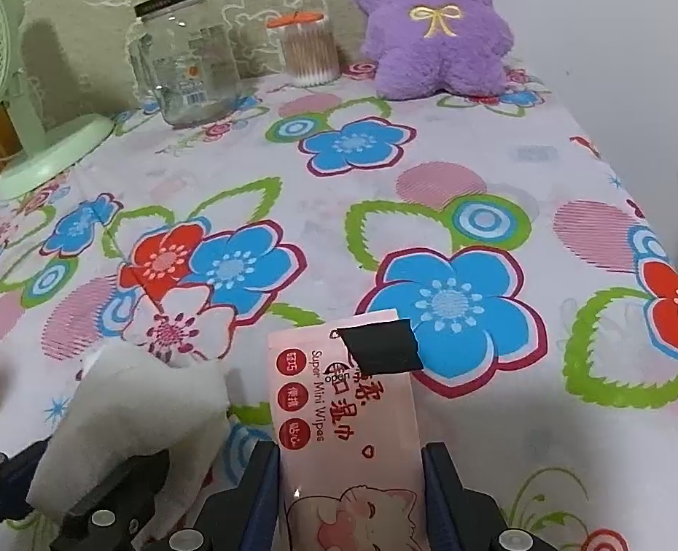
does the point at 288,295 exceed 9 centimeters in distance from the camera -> Yes
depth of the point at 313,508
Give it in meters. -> 0.101 meters
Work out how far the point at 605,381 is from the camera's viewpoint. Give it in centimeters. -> 14.7 centimeters
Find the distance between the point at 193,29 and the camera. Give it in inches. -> 13.9 inches
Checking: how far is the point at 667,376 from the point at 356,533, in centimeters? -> 13.8 centimeters
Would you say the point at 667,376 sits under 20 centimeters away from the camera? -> Yes
